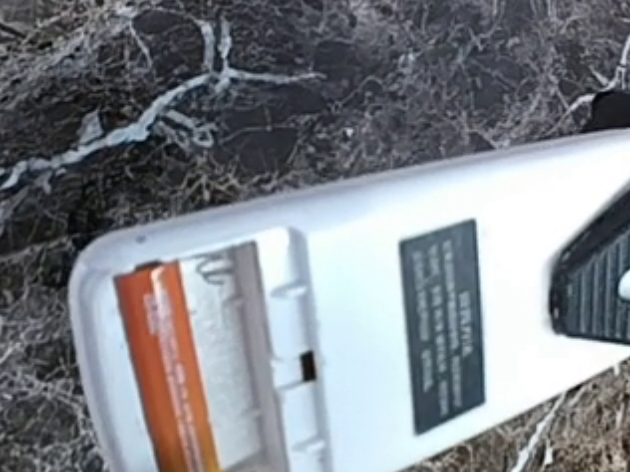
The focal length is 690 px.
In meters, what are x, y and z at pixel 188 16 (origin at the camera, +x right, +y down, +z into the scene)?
(-0.049, -0.087, 0.259)

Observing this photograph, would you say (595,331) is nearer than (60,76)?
Yes

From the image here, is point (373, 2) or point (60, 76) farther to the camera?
point (373, 2)

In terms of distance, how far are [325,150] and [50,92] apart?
11.1cm

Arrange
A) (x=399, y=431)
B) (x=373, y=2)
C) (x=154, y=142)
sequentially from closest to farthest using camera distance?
1. (x=399, y=431)
2. (x=154, y=142)
3. (x=373, y=2)

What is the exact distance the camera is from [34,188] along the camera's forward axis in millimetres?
212

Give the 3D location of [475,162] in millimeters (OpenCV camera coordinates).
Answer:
(29, -14, 123)

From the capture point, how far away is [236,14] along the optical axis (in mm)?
270

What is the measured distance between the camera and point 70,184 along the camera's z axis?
0.219 m

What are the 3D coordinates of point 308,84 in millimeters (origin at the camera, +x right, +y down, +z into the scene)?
(-3, -63, 281)

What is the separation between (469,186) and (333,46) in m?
0.194

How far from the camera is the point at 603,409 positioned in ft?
1.109

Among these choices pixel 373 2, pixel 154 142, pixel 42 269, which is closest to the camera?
pixel 42 269

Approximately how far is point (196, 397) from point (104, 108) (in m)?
0.160

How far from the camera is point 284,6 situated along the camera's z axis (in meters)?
0.285

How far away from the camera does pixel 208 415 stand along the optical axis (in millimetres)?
102

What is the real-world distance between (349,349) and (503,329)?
0.111ft

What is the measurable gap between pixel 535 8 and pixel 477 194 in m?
0.319

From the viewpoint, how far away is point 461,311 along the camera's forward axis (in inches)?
4.65

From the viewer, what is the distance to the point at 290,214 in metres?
0.103

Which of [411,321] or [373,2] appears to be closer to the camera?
[411,321]

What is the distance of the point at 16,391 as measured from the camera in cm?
19.5

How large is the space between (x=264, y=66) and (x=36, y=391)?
15.3 centimetres
